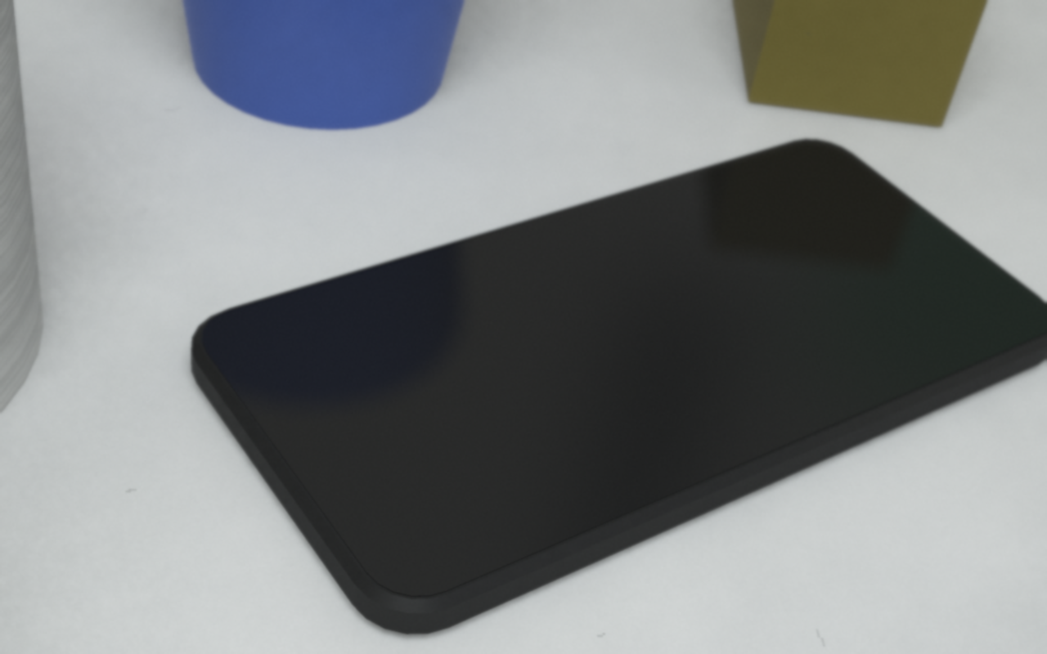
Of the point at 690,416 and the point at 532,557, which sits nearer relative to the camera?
the point at 532,557

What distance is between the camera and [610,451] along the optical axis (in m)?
0.261

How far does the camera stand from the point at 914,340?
0.295m

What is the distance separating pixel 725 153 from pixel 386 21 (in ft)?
0.280

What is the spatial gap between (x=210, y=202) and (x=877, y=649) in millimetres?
158

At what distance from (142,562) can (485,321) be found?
78mm

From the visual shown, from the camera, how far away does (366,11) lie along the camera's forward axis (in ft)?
1.038

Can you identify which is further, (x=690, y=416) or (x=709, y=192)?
(x=709, y=192)

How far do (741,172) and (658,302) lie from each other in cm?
5.3

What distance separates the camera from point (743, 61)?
381 millimetres

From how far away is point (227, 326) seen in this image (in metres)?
0.272

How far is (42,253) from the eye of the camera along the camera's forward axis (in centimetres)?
29.3

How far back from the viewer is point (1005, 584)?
26.0cm

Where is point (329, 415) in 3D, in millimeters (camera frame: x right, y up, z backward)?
(-33, -15, -258)

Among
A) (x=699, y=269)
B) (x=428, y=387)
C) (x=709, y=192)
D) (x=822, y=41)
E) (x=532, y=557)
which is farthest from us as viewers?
(x=822, y=41)

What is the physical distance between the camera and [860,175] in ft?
1.108

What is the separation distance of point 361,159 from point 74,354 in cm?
8.4

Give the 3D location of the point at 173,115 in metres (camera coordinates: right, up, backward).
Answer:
(-0.077, 0.046, -0.335)

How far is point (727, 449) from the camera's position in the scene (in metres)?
0.265

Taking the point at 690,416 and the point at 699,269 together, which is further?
the point at 699,269

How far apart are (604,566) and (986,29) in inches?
9.24

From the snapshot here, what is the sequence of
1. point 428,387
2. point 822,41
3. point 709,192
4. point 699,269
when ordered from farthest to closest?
1. point 822,41
2. point 709,192
3. point 699,269
4. point 428,387

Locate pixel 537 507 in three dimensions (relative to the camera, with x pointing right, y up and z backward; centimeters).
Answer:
(0.2, -2.9, -24.8)
